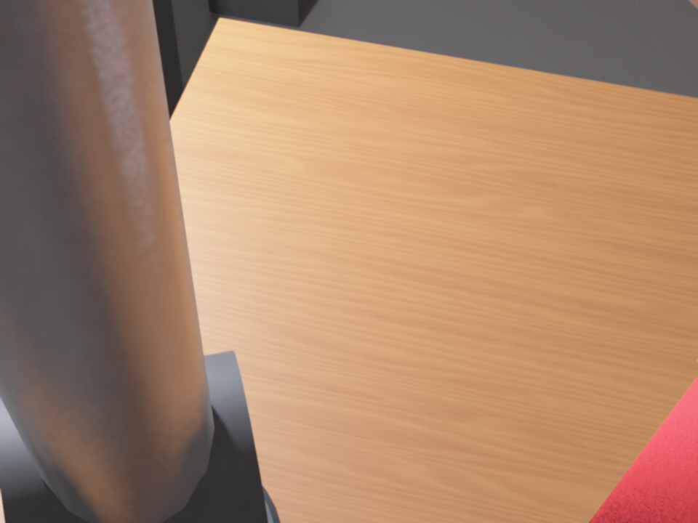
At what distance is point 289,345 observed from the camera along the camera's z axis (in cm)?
71.8

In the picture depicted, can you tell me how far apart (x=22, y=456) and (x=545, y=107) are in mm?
502

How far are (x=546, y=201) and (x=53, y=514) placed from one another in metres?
0.432

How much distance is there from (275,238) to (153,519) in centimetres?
31.6

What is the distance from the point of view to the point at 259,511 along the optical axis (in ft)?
1.633

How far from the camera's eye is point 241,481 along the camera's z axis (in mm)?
494

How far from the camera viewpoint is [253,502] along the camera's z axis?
49.6 centimetres

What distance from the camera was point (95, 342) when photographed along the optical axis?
1.135 ft

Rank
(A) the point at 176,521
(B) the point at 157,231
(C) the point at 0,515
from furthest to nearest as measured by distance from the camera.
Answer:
(C) the point at 0,515 > (A) the point at 176,521 > (B) the point at 157,231

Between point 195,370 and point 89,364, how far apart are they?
7.3 centimetres

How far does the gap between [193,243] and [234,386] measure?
0.273 metres

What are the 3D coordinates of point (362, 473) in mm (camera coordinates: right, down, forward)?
(8, 122, 663)

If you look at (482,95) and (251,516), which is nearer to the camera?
(251,516)

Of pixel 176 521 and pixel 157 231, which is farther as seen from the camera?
pixel 176 521

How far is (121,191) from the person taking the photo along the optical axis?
11.70 inches

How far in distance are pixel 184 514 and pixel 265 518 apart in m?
0.035

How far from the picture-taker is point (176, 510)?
48.8 cm

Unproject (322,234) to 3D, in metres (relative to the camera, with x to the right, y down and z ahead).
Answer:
(-0.018, -0.018, 0.774)

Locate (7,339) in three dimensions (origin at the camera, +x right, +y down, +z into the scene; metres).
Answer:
(-0.101, 0.023, 0.344)

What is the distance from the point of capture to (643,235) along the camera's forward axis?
30.59 inches

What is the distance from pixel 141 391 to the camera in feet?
1.267

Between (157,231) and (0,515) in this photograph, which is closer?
(157,231)

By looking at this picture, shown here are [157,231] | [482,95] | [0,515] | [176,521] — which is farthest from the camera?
[482,95]
